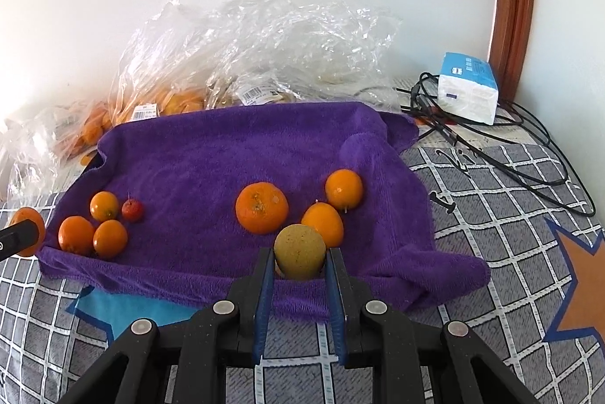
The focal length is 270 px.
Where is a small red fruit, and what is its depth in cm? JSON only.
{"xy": [132, 210], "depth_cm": 22.1}
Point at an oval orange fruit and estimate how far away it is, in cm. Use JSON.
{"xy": [322, 218], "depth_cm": 18.8}
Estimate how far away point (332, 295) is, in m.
0.089
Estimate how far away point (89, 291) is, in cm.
18.0
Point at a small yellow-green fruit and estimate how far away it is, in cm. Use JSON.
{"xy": [300, 247], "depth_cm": 11.1}
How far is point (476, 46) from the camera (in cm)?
39.2
